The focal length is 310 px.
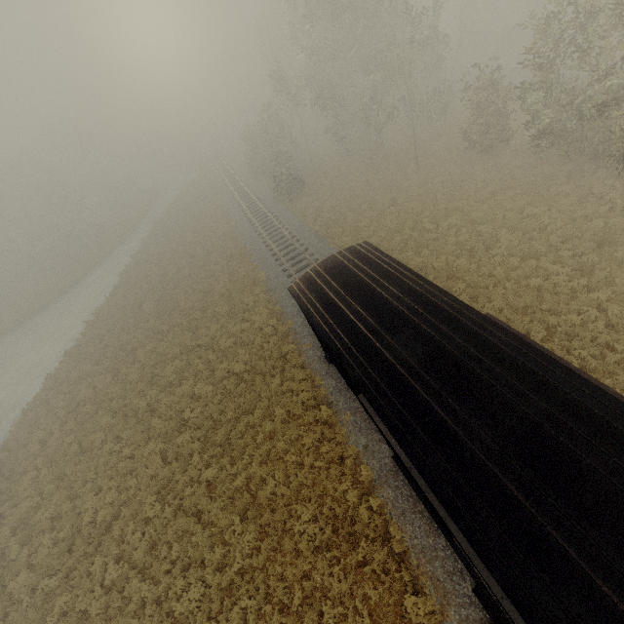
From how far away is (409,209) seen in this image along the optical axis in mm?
22281

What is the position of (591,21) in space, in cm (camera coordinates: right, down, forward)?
(1323, -1374, 1478)

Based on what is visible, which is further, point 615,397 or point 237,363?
point 237,363

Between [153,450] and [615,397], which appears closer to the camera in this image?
[615,397]

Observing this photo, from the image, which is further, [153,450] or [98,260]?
[98,260]

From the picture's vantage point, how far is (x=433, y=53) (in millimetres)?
25766

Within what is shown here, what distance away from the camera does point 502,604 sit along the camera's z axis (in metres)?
4.16

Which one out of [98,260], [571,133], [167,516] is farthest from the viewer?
[98,260]

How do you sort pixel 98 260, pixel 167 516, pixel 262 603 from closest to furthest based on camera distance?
pixel 262 603 < pixel 167 516 < pixel 98 260

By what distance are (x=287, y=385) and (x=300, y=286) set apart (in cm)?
590

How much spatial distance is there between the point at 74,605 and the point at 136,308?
21328 millimetres

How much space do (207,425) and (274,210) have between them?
2248 centimetres

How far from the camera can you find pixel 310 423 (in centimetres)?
1348

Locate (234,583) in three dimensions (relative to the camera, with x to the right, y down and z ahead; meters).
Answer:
(-2.57, 9.01, 10.35)

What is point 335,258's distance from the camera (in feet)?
36.6

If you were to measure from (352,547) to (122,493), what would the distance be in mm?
11328

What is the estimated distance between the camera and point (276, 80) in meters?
27.7

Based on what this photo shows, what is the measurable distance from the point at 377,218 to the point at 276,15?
114 feet

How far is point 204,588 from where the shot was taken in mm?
10188

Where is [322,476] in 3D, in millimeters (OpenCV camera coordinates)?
(374, 6002, 11398)
